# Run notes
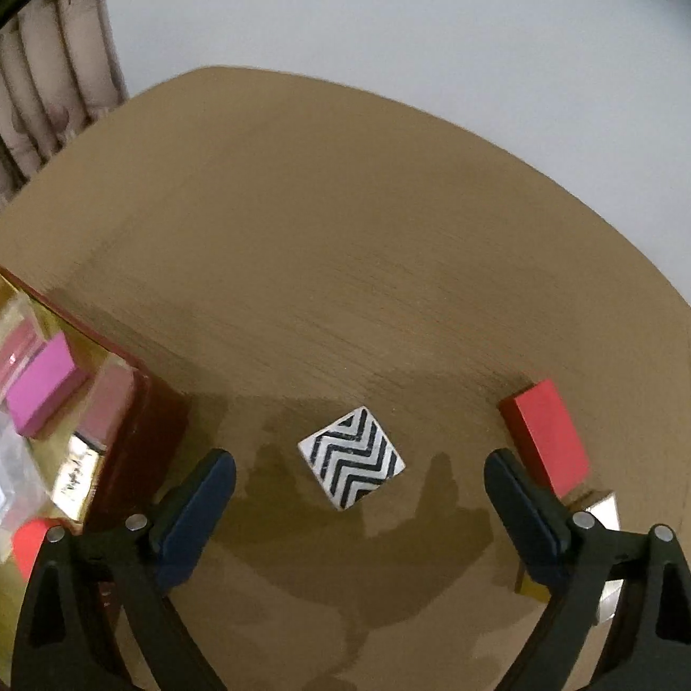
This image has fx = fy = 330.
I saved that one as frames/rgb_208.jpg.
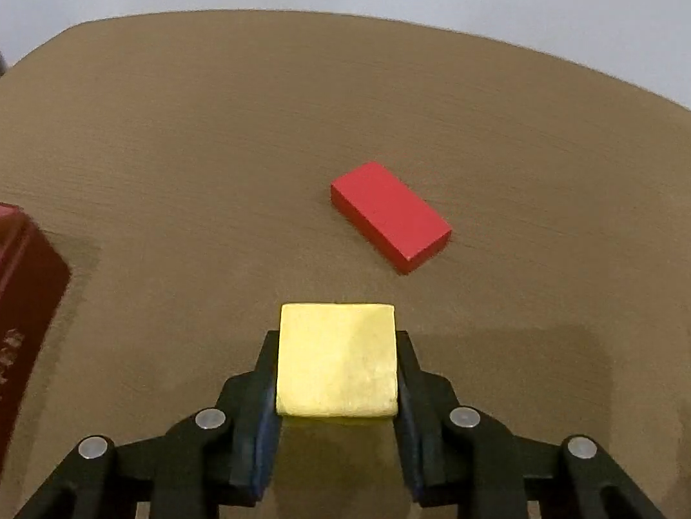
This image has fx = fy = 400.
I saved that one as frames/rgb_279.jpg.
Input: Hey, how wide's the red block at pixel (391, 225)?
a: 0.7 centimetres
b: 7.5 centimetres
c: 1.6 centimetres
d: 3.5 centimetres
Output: d: 3.5 centimetres
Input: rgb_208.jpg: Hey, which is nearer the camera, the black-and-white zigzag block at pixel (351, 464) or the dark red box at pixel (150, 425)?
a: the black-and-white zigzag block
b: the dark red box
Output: b: the dark red box
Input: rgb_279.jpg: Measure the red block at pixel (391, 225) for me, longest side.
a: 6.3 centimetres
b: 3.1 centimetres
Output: a: 6.3 centimetres
